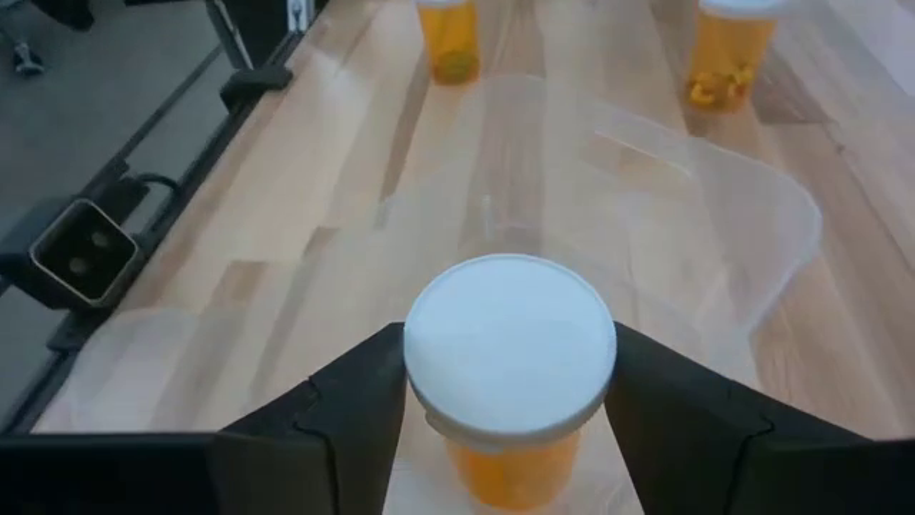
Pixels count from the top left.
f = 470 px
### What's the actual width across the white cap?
41 millimetres

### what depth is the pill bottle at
90 millimetres

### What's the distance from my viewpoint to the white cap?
90 millimetres

